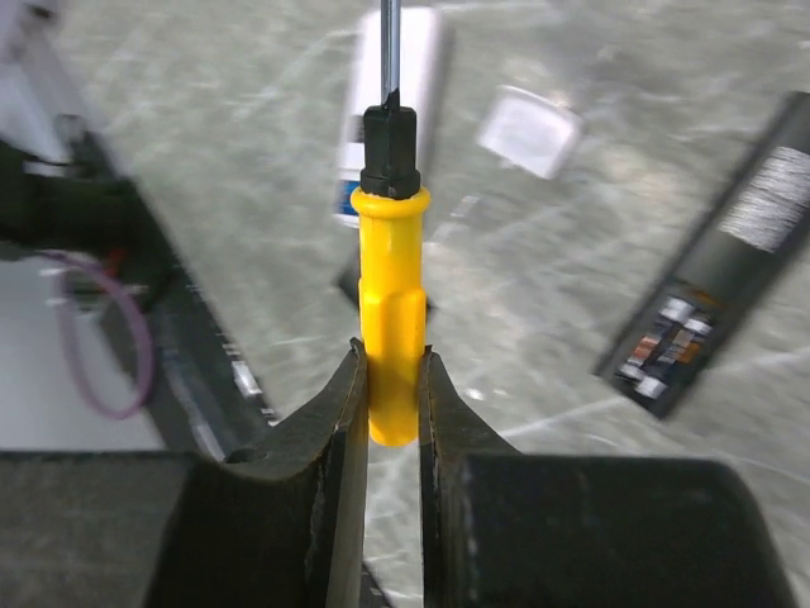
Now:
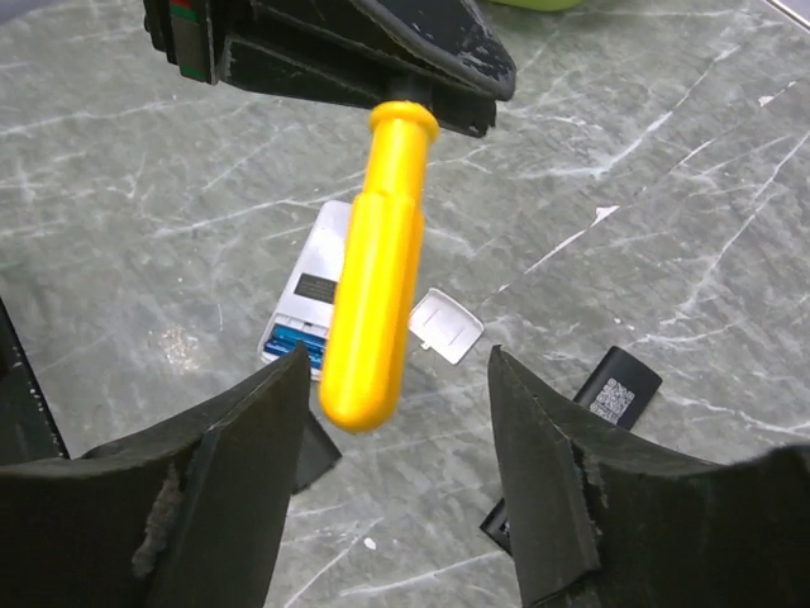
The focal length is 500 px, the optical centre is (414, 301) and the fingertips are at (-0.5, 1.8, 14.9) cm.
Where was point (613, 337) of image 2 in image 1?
[794, 78]
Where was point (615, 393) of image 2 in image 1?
[792, 169]
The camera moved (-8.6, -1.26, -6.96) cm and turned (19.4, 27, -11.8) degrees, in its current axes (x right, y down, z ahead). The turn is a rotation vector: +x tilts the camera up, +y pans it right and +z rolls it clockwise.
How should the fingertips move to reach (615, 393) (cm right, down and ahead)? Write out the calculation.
In image 1: (792, 169)
Lens distortion: small
Corrected for the turn = (792, 169) rotated by (-19.4, -27, 11.8) degrees = (500, 394)
Shift in x = 500 − 615 = -115 px
Pixels from centre = 500 − 414 = 86 px
Depth = (focal length × move right − pixels from centre × move ahead) / shift = (500 × (-8.6) − 86 × (-6.96)) / (-115) = (-4300 − (-598.56)) / (-115) = -3701.44 / (-115) = 32.2 cm
Right of the camera ≈ 13.1 cm
Down from the camera ≈ 6.0 cm
From the fingertips = (right, down, depth) − fingertips = (13.1, 6.0, 32.2) − (-0.5, 1.8, 14.9) = (13.6, 4.2, 17.3) cm
Would the fingertips close on that exact spot? no
